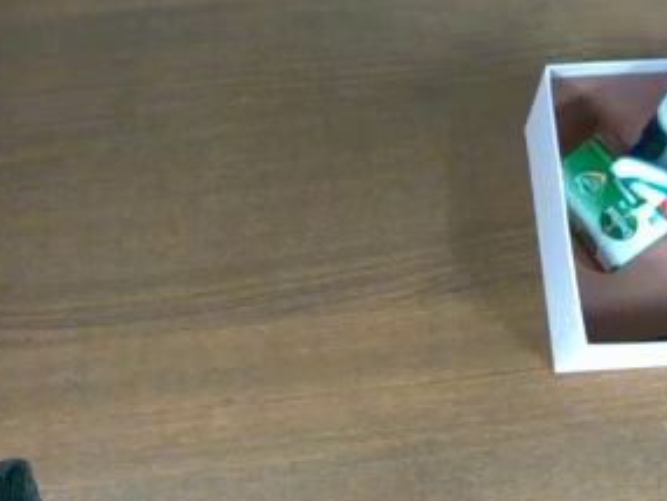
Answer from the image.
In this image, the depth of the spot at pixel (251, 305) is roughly five hundred fifty-eight millimetres.
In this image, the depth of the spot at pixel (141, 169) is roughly six hundred one millimetres.
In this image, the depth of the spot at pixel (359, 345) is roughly five hundred forty millimetres.
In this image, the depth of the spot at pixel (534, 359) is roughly five hundred twenty-four millimetres.
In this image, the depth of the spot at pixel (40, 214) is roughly five hundred ninety-eight millimetres.
